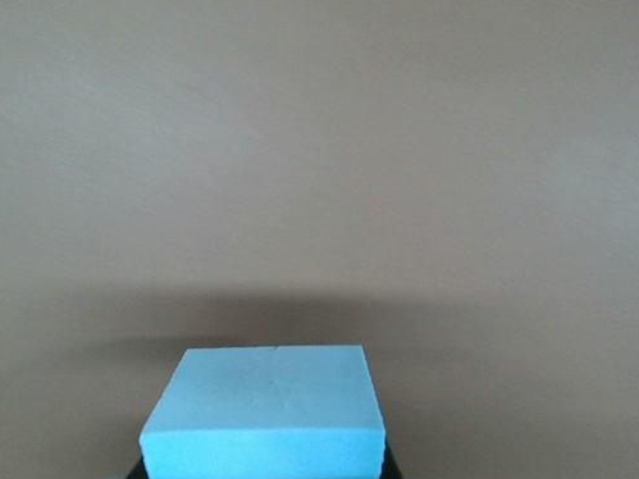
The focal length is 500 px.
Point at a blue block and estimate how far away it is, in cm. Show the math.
Pixel: (264, 437)
Opposite edges: (142, 455), (382, 455)
Span in pixels = 382 - 142 = 240 px
Actual span ~ 5.9 cm
Depth = focal length * actual span / span in pixels = 500 * 5.9 / 240 = 12.3 cm
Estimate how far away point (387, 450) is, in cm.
13.7
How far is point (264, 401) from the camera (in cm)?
13.4
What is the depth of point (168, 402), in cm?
13.5
